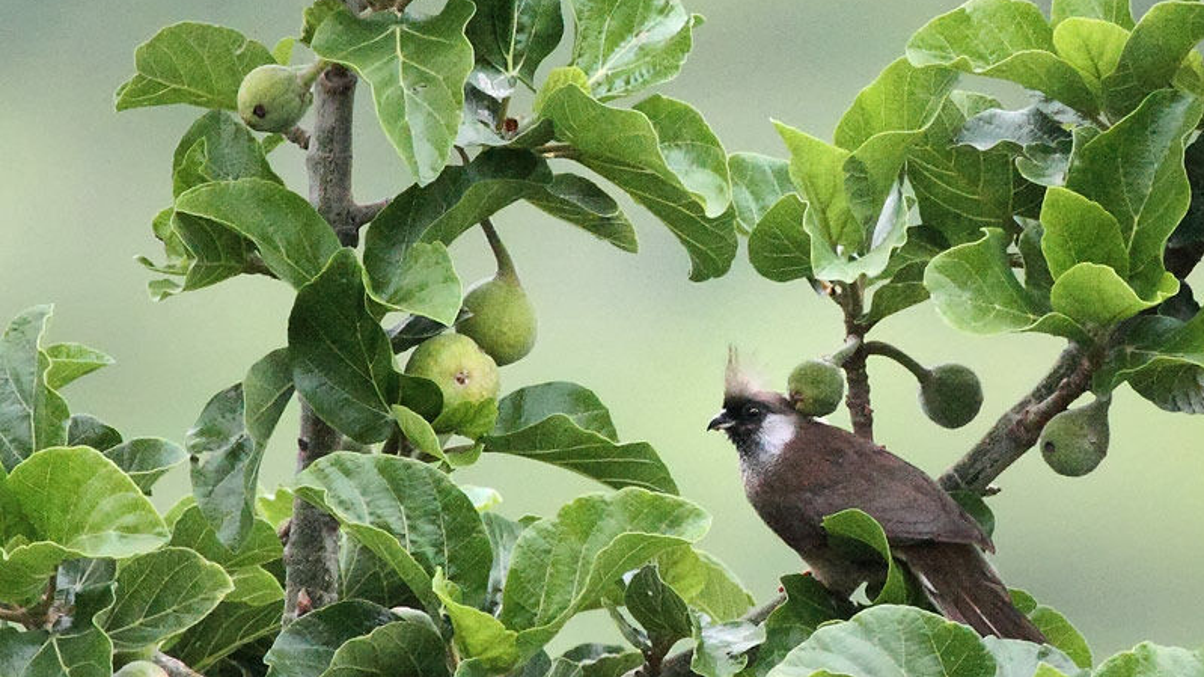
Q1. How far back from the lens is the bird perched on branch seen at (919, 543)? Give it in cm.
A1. 121.8cm

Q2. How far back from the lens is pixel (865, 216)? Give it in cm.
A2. 105.2cm

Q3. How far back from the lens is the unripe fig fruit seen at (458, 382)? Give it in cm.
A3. 98.3cm

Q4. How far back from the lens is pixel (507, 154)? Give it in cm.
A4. 99.2cm

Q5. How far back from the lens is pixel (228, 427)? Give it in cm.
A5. 101.3cm

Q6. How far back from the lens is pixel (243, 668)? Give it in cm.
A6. 112.1cm

